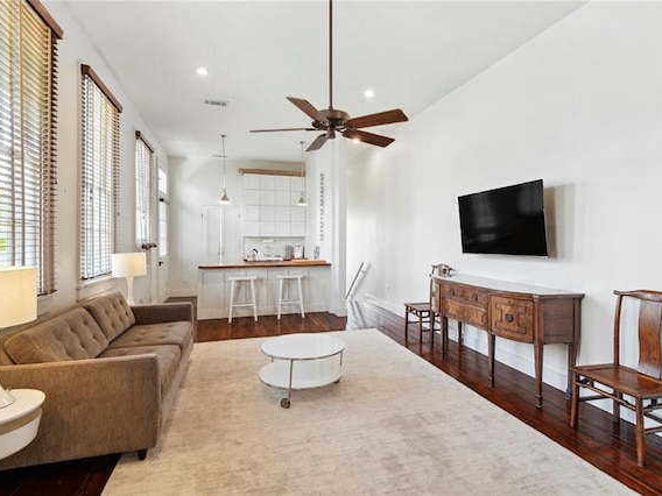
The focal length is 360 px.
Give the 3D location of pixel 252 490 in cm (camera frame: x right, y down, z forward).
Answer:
(-40, 125, 186)

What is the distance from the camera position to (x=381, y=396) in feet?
9.70

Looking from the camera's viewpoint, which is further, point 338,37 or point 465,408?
point 338,37

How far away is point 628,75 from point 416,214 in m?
3.06

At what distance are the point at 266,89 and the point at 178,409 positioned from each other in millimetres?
3717

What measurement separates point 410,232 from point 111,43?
14.2 feet

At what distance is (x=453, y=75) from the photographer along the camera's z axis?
4108mm

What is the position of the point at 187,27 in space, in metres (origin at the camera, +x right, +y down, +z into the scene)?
(-1.30, -2.00, 3.27)

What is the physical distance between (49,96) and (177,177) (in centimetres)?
604

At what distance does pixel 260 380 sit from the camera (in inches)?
120

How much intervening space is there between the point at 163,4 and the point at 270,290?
4.34m

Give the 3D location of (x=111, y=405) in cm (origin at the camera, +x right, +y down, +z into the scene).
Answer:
(-123, 88, 203)

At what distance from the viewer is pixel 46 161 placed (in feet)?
8.75

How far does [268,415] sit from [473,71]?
409 cm

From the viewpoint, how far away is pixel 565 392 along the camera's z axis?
3.02 m

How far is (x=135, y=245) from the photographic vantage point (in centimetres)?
535

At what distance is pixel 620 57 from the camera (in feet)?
8.63

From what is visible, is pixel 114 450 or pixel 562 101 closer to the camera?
pixel 114 450

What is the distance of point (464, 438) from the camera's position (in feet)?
7.59

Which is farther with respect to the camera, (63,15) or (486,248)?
(486,248)

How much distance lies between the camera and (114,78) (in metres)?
4.28

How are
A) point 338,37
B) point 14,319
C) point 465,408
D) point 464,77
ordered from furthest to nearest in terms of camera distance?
point 464,77 > point 338,37 > point 465,408 > point 14,319

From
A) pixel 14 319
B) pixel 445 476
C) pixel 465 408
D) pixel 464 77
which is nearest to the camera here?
pixel 14 319
